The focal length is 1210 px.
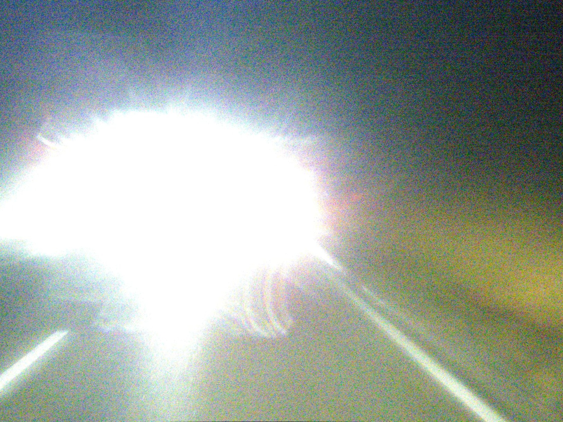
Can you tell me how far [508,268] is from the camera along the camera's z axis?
16.7 m

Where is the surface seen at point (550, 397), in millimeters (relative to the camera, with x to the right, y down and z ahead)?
(1813, 1251, 8179)

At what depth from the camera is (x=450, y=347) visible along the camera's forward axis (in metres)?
11.7

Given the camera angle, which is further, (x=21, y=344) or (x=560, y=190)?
(x=560, y=190)

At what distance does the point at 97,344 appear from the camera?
11.7m

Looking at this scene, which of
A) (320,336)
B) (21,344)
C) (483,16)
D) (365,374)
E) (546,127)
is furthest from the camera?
(483,16)

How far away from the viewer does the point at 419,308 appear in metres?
14.4

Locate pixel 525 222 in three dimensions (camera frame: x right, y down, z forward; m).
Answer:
(3.90, 0.19, 19.32)

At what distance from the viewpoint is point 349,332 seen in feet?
42.6

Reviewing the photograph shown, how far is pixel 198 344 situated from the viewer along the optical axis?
11.8 metres

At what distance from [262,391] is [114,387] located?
1125 millimetres

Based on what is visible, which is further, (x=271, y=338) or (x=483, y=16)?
(x=483, y=16)

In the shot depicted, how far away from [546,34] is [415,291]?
13.4 metres

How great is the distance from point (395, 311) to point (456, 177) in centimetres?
2047

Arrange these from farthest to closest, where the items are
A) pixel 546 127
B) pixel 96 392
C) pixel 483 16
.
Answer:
pixel 483 16 → pixel 546 127 → pixel 96 392

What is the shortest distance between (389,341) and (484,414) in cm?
402

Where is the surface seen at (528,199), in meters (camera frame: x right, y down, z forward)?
(4.64, -0.22, 22.73)

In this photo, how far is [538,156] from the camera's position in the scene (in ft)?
91.0

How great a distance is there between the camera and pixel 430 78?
4891 centimetres

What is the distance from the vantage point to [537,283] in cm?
1473

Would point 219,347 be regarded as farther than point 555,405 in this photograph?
Yes

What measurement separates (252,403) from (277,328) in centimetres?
451

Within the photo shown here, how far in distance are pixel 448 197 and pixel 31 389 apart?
23339mm
